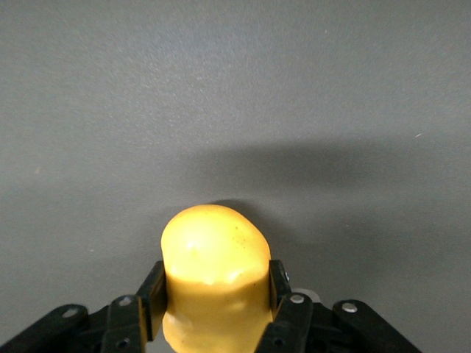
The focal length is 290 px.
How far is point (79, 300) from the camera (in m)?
0.188
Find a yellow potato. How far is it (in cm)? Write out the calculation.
Position in the image: (216, 254)
Edge pixels: (166, 279), (268, 277)
Size in the image = √((268 − 166)² + (279 − 277)²) = 102 px
Actual size ≈ 5.1 cm
Distance = focal length × actual size / size in the image = 290 × 5.1 / 102 = 14.5 cm
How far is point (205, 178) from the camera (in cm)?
17.1
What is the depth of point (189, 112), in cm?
16.4
